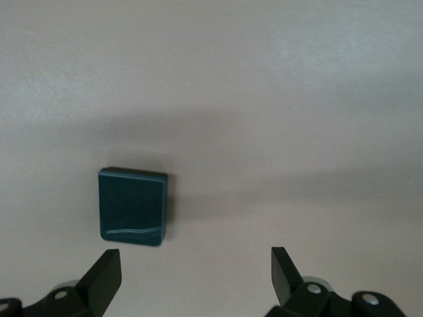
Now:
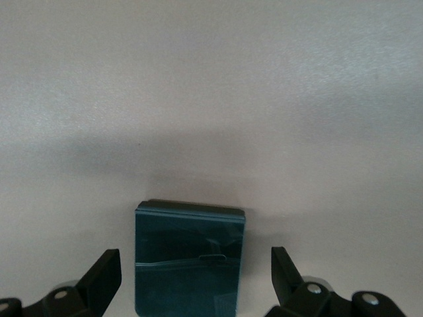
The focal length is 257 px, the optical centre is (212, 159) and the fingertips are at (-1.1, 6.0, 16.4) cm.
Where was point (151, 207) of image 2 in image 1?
[111, 171]
